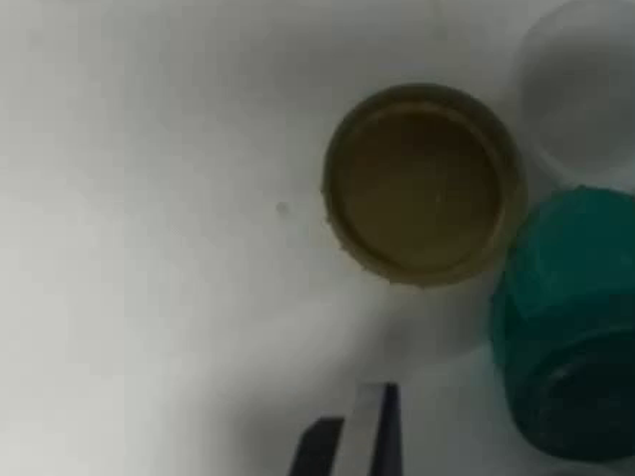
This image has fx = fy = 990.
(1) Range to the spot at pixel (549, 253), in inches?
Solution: approx. 7.2 inches
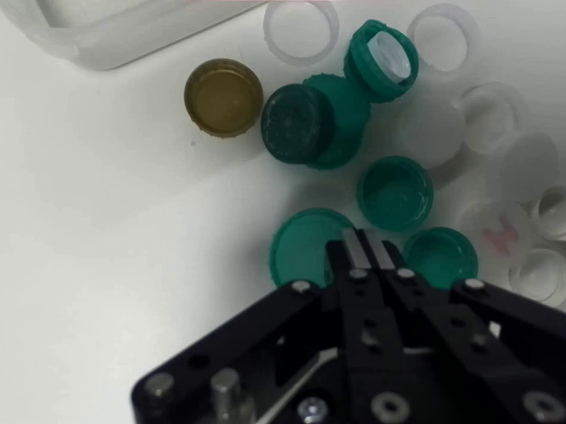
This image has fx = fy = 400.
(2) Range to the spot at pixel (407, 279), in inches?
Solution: approx. 4.9 inches
